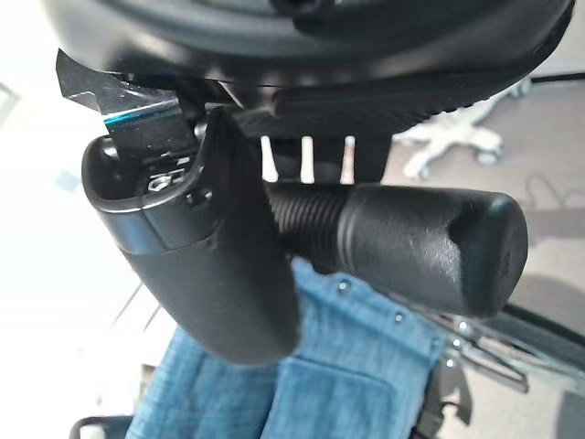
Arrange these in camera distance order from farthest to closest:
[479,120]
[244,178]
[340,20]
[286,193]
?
1. [479,120]
2. [286,193]
3. [244,178]
4. [340,20]

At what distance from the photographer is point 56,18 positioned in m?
0.05

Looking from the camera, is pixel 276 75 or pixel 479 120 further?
pixel 479 120

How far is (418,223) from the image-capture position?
0.218 ft

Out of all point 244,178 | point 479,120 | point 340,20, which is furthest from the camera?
point 479,120

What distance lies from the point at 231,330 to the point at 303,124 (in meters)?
0.06

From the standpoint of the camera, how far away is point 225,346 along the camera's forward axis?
86mm

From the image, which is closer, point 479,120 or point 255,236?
point 255,236

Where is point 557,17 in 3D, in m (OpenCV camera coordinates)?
(0.053, -0.042, 0.054)

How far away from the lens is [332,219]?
8.3cm

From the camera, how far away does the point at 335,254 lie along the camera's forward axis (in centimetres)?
8.2

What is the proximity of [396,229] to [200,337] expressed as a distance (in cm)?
6.5

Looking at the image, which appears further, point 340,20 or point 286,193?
point 286,193

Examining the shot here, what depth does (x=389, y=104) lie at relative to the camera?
0.06m

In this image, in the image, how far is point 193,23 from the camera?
0.04 m

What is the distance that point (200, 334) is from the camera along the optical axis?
0.270 ft

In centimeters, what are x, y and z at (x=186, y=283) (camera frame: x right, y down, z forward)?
(-2.6, 1.3, 6.7)

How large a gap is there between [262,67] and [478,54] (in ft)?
0.13

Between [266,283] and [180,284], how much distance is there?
0.90 inches

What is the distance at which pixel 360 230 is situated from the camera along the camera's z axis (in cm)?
7.7

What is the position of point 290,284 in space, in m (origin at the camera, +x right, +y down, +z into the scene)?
(-0.001, 0.019, 0.091)
